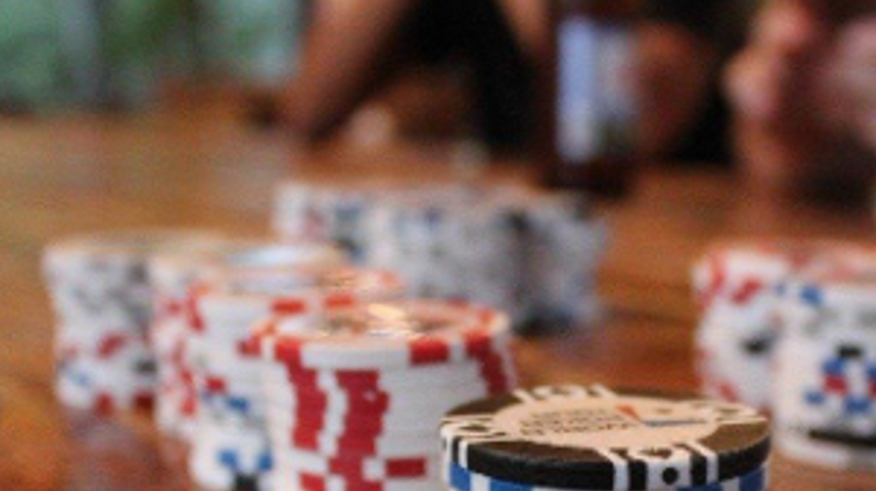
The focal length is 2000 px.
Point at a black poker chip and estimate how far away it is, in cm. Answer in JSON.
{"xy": [605, 439], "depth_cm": 25.0}
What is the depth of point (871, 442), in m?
0.355
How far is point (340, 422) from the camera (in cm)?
28.8
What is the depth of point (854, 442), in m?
0.356
